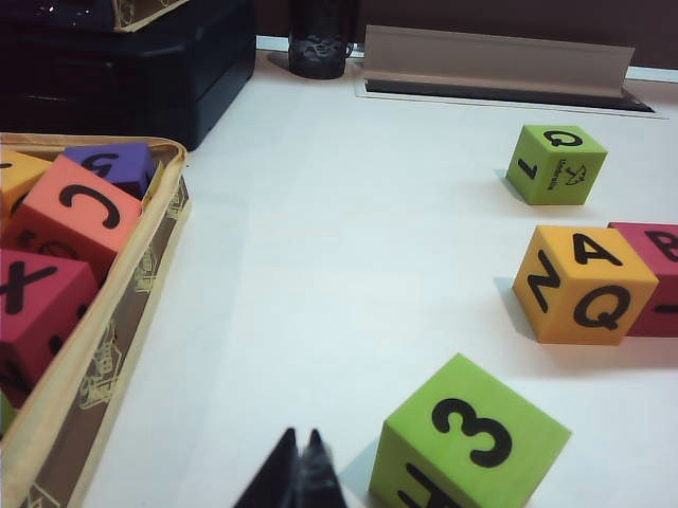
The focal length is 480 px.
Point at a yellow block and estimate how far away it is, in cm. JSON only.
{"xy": [583, 285], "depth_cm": 25.6}
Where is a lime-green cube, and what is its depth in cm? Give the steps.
Position in the image: (556, 161)
Edge pixels: (555, 203), (557, 126)
Size in pixels = √((557 − 555)² + (203 − 126)²) = 77 px
Real size ≈ 6.6 cm
Depth = focal length × real size ÷ size in pixels = 480 × 6.6 ÷ 77 = 41.1 cm
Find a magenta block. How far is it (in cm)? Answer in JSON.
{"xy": [653, 240], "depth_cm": 28.8}
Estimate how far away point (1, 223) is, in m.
0.26
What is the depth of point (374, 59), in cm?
65.4
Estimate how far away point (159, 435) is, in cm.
21.8
